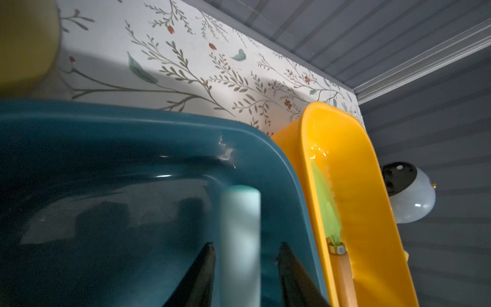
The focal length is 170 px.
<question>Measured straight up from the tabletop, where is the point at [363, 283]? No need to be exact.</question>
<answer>~2 cm</answer>
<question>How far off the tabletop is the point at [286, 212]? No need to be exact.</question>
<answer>~5 cm</answer>
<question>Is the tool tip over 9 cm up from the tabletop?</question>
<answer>no</answer>
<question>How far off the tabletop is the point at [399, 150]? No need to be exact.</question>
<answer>~3 cm</answer>
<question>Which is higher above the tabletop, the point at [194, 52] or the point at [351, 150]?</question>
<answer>the point at [351, 150]</answer>
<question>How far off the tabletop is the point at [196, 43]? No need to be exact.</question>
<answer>~0 cm</answer>
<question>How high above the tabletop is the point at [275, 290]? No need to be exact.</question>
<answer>~3 cm</answer>
